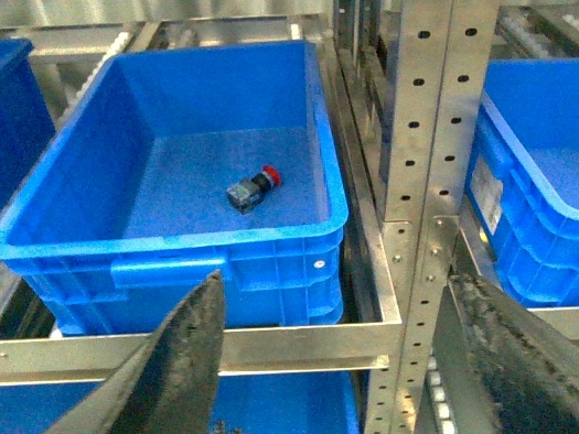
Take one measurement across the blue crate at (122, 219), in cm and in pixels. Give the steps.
Actual size ≈ 33.0 cm
Edges: (17, 196), (341, 181)
Size in pixels = sqrt((341 - 17)^2 + (196 - 181)^2) = 324 px
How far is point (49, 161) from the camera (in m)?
0.494
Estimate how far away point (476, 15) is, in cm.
41.6
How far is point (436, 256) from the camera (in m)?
0.606
